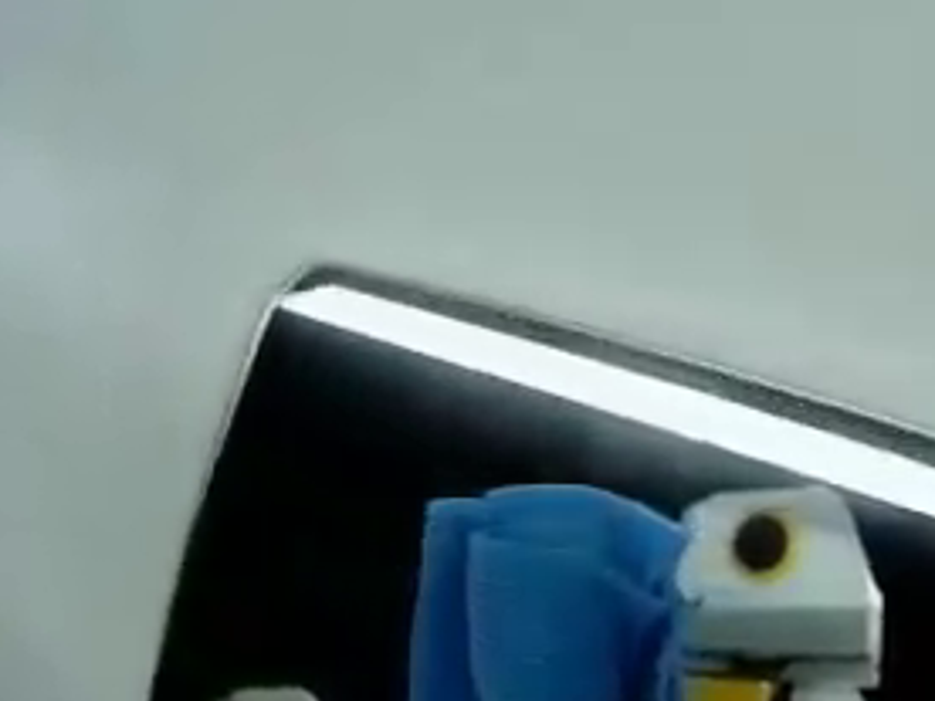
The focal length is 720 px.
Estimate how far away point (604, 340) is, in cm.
14.0
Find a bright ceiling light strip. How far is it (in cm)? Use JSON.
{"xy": [625, 394], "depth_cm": 13.6}
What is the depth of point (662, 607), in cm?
10.8
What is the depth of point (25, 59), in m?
0.270
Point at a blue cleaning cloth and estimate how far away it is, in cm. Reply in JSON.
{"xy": [550, 607], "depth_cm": 10.4}
